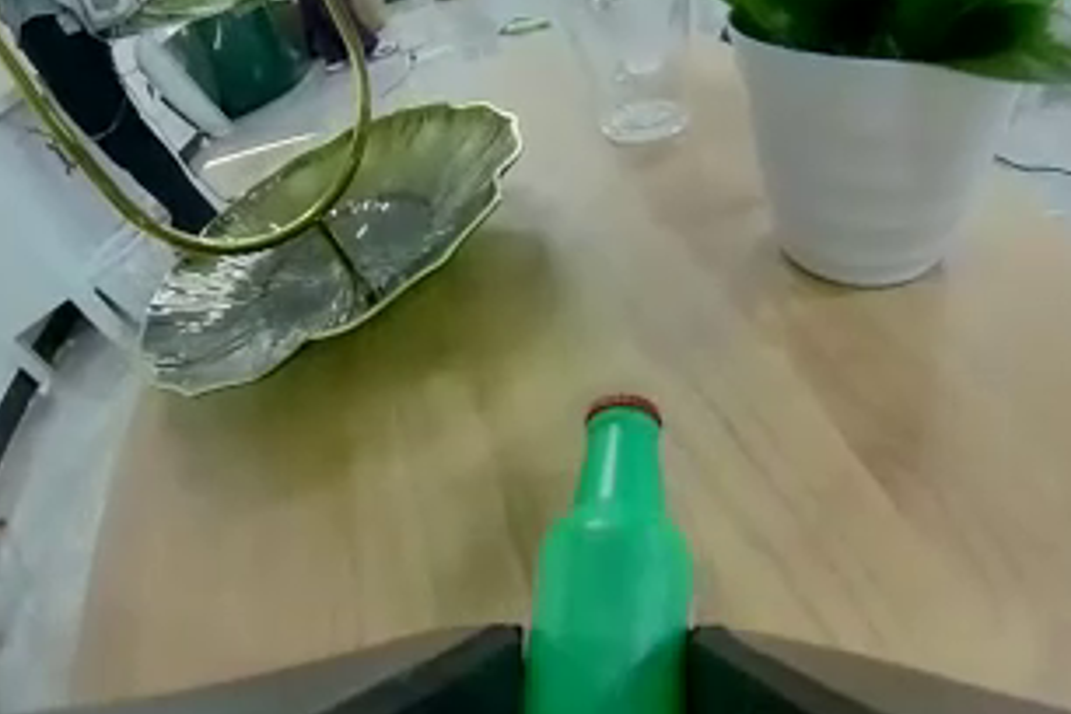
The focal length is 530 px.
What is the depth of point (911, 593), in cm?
12.9
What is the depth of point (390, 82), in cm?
225.2
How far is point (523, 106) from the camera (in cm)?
40.6
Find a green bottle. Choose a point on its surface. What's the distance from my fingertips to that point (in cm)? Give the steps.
Where the fingertips would meet: pixel (577, 620), depth ≈ 10.7 cm
Green bottle: pixel (610, 656), depth ≈ 9.7 cm
Ahead = object depth - fingertip depth = 9.7 - 10.7 = -1.0 cm
Right of the fingertips ≈ 0.7 cm
Down from the fingertips ≈ 0.3 cm
Distance = sqrt(ahead^2 + right^2 + down^2) = sqrt((-1.0)^2 + 0.7^2 + 0.3^2) = 1.3 cm
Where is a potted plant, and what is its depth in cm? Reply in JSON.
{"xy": [869, 152], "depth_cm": 15.0}
